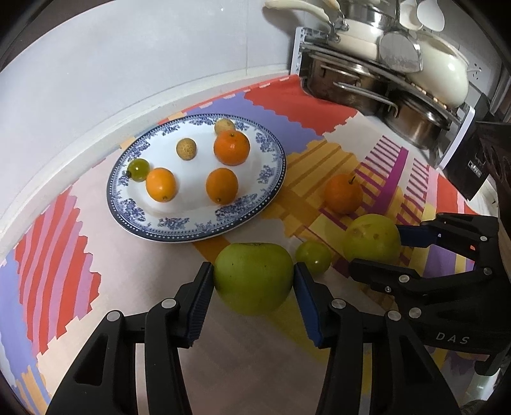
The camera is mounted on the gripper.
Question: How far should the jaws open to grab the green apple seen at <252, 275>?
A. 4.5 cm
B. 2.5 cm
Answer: A. 4.5 cm

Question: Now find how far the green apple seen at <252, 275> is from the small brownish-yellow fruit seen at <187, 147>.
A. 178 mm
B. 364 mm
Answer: A. 178 mm

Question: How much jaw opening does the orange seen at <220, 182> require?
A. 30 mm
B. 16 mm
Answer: A. 30 mm

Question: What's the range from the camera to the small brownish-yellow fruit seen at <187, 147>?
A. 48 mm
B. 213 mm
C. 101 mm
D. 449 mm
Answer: B. 213 mm

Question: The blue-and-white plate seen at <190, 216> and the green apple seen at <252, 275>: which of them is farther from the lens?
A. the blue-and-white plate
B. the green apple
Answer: A. the blue-and-white plate

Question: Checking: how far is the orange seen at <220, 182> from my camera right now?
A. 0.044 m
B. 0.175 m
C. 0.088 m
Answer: B. 0.175 m

